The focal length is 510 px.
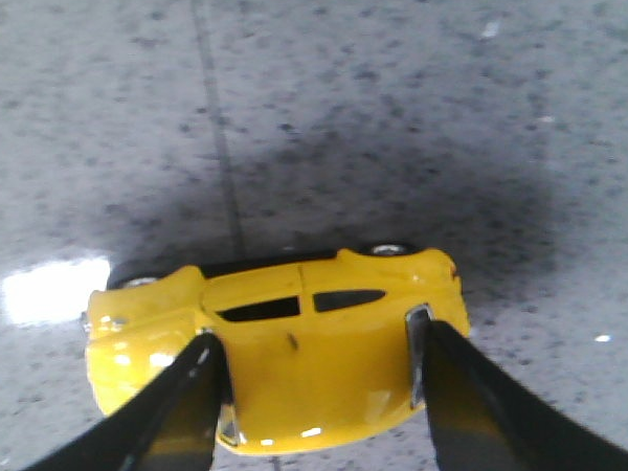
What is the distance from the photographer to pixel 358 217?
15.2 cm

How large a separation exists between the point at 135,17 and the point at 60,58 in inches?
0.87

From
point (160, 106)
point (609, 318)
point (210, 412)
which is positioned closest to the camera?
point (210, 412)

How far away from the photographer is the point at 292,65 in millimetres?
140

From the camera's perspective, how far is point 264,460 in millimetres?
166

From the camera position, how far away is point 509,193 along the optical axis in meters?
0.155

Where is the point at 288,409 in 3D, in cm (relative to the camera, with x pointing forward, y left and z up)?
(11.0, 0.5, -3.7)

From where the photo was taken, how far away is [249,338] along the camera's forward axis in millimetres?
111

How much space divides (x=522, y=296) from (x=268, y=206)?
0.085m

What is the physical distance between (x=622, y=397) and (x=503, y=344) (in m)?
0.048

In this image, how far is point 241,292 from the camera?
11.8 cm

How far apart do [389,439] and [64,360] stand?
103mm

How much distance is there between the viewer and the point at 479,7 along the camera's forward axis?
0.467 feet

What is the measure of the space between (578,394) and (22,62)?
194 millimetres

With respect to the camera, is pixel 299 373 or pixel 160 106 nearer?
pixel 299 373

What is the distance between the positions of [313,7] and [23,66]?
7.7cm

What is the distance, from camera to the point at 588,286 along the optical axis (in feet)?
0.541

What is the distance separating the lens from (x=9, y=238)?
14.2 cm

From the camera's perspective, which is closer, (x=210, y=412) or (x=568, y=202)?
(x=210, y=412)

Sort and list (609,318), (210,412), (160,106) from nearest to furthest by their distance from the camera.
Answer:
(210,412) < (160,106) < (609,318)

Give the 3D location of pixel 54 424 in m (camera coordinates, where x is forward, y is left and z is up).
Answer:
(0.155, 0.077, -0.056)

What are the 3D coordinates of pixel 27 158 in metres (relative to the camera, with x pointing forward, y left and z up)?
(0.138, 0.076, 0.020)

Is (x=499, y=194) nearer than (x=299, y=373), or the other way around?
(x=299, y=373)
